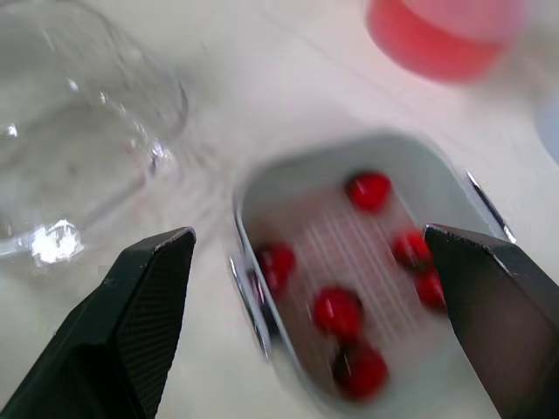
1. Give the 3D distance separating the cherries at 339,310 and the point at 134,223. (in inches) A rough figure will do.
6 inches.
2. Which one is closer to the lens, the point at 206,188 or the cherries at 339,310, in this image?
The cherries at 339,310.
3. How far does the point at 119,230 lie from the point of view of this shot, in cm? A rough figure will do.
23 centimeters.
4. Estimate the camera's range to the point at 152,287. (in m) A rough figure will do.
0.07 meters.
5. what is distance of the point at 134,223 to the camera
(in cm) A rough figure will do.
24 centimeters.
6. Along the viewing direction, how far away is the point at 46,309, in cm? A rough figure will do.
20 centimeters.
